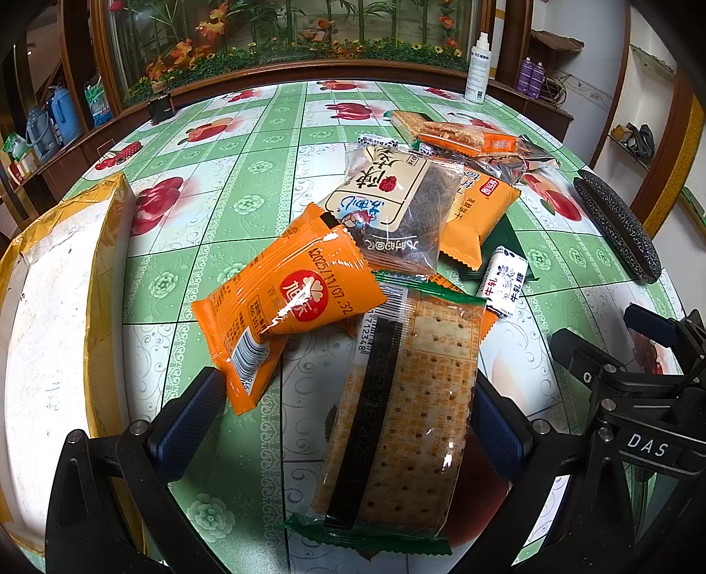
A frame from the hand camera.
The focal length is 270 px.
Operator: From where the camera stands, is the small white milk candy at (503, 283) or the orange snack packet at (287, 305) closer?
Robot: the orange snack packet
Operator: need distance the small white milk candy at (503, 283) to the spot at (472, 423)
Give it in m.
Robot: 0.070 meters
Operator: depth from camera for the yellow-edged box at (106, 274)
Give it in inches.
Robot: 4.6 inches
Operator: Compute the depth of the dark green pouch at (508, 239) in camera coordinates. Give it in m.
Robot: 0.152 meters
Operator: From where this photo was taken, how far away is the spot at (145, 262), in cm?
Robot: 15.5 centimeters
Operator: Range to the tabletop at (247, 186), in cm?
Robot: 20.1 centimeters
